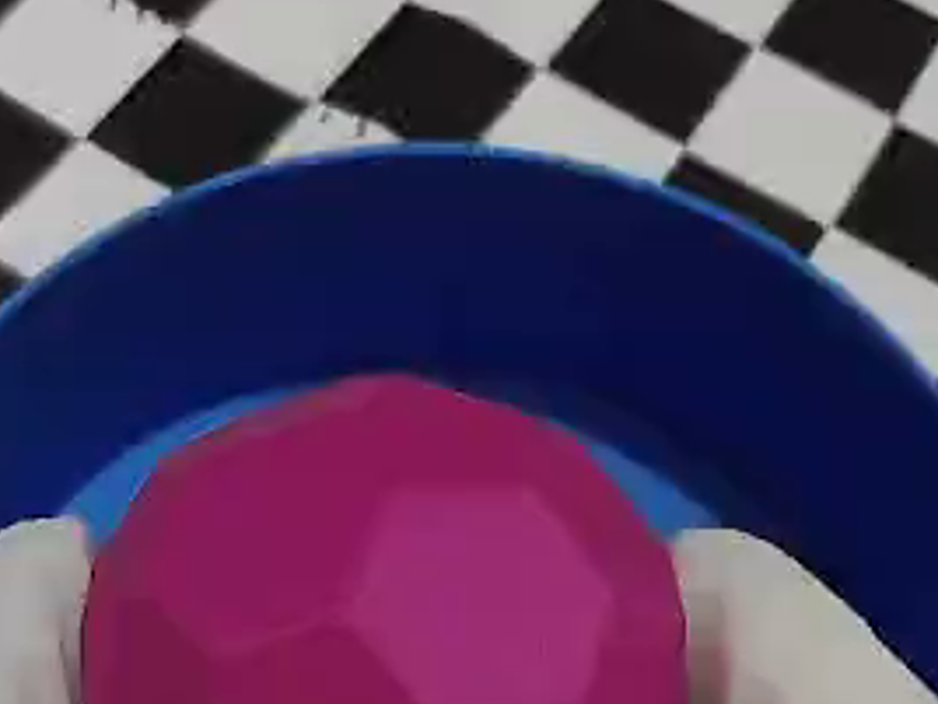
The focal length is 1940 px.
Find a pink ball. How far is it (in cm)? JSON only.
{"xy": [390, 663], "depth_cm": 10.1}
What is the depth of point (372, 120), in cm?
23.1
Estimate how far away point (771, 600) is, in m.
0.108
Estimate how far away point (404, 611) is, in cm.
10.3
